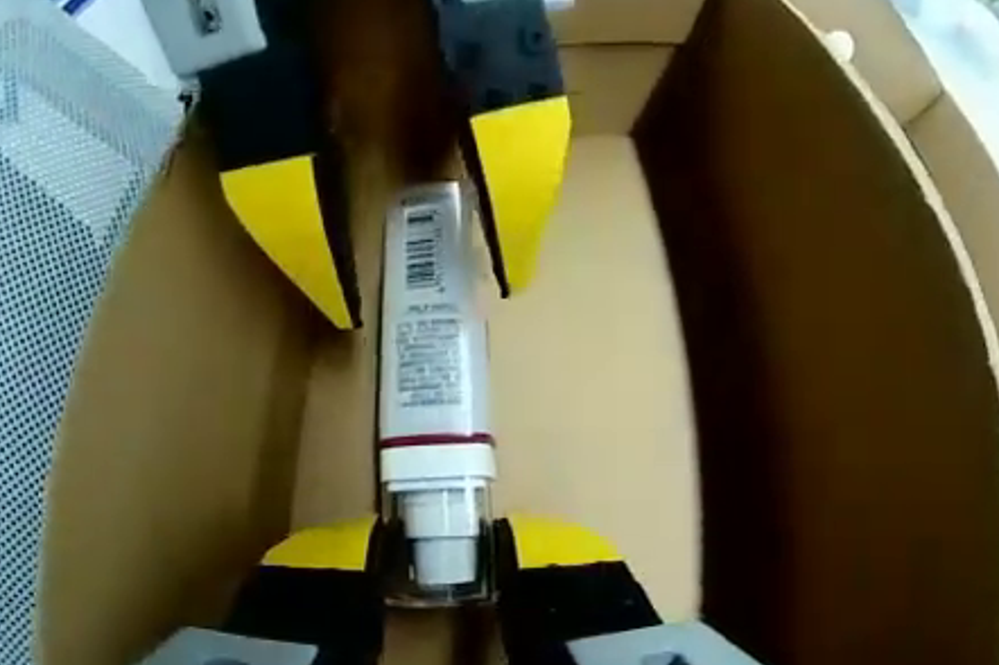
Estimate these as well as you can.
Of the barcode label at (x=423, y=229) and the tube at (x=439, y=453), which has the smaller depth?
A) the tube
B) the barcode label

A

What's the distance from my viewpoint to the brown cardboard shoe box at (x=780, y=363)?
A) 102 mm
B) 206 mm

A

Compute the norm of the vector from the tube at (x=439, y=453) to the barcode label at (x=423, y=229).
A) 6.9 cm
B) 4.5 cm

A

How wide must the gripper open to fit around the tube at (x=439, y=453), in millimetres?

27 mm.

